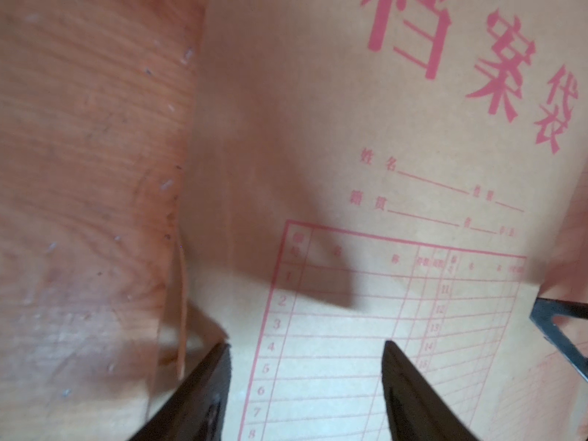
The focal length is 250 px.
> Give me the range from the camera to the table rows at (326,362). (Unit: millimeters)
I'd estimate 115 mm.
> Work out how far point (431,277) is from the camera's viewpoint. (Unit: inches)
Somewhere near 4.9 in.
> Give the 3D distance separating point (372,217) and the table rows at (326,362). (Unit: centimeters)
roughly 6.6 cm
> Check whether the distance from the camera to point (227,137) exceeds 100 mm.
nope
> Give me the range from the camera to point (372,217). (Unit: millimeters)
It's 102 mm away.
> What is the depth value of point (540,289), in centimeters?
Its depth is about 17.2 cm.
